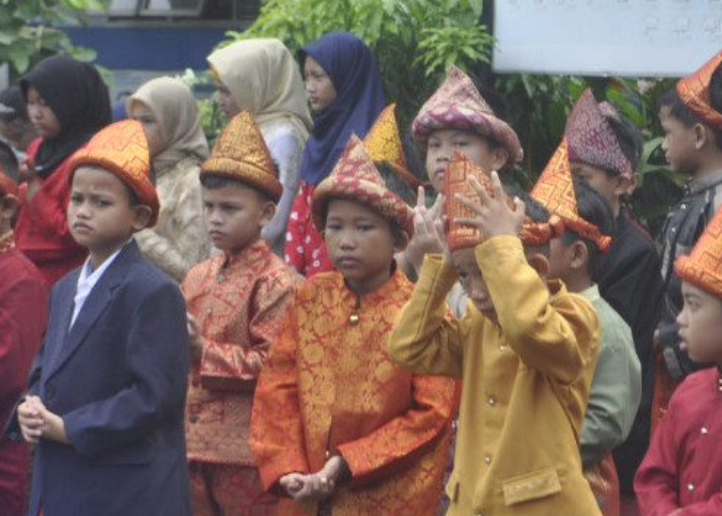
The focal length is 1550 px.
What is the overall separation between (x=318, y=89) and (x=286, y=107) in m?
0.43

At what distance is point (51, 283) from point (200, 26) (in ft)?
26.7

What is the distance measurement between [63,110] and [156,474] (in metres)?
2.52

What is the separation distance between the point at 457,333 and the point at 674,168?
6.14 feet

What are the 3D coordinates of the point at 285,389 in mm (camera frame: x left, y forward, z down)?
(246, 5062, 428)

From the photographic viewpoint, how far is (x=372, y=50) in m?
7.79

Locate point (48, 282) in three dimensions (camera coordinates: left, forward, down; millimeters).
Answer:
(1330, 6669, 102)

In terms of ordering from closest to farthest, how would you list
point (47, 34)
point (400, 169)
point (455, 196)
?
point (455, 196) → point (400, 169) → point (47, 34)

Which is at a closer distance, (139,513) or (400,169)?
(139,513)

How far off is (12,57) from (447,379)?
18.1 ft

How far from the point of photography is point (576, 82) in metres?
8.07

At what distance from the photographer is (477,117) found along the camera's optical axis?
558 centimetres

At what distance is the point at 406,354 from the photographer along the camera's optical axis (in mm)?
4398

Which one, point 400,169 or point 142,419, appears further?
point 400,169

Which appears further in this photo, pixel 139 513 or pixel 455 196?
pixel 139 513

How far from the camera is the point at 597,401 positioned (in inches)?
185

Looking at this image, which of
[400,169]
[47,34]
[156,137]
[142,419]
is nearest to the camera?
[142,419]

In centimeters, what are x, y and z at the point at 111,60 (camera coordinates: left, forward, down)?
(236, 1475, -187)

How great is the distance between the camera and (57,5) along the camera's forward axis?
1098 centimetres

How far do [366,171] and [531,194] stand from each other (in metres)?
0.55

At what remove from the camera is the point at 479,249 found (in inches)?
156

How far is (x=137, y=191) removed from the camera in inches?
201

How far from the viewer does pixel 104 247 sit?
16.7ft
